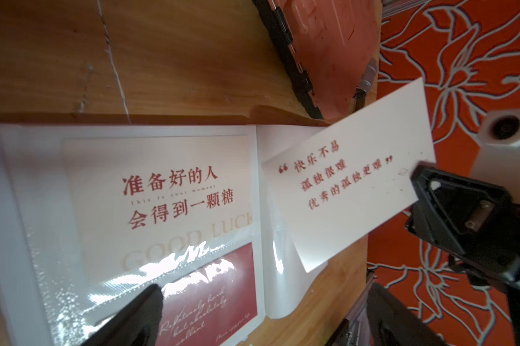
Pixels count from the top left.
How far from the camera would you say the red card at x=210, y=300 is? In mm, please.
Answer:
Looking through the camera, the red card at x=210, y=300 is about 209 millimeters away.
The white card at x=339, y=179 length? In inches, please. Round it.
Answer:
In real life, the white card at x=339, y=179 is about 6 inches long.
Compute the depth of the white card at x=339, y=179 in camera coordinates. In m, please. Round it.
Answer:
The white card at x=339, y=179 sits 0.17 meters from the camera.
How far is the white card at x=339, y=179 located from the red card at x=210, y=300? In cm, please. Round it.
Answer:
Taking depth into account, the white card at x=339, y=179 and the red card at x=210, y=300 are 17 centimeters apart.
